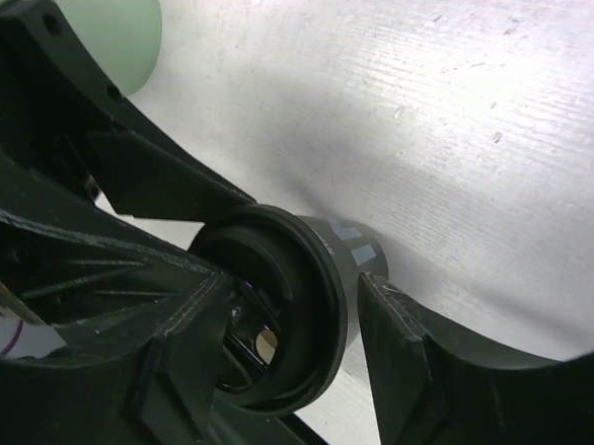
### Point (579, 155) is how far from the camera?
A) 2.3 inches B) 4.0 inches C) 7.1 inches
C

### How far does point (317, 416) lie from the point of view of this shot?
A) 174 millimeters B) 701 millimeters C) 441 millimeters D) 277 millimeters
D

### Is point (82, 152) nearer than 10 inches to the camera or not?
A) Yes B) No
A

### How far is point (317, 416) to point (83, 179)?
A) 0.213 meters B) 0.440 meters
A

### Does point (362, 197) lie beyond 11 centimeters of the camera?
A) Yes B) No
A

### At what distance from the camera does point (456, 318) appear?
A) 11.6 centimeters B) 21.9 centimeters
B

